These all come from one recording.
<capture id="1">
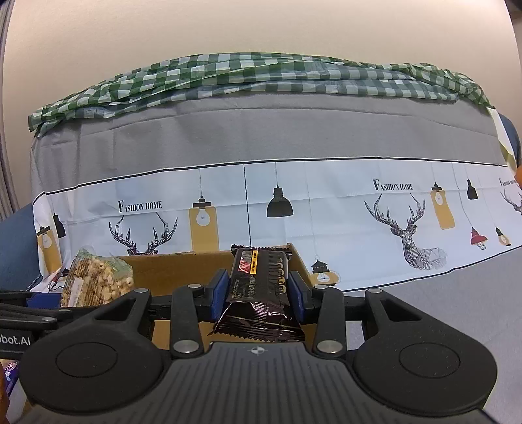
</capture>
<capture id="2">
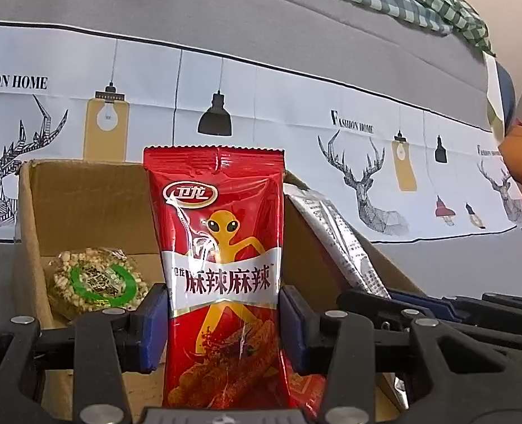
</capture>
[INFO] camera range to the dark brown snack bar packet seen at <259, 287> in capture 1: 5 inches.
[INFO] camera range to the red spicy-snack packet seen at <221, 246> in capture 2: 6 inches.
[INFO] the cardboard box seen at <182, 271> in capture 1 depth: 13 inches.
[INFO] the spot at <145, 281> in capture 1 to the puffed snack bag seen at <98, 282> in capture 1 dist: 8 inches.
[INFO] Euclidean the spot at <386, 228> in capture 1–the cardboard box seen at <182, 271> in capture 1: 18 inches.
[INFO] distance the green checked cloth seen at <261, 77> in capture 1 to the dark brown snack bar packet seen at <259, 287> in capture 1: 21 inches.
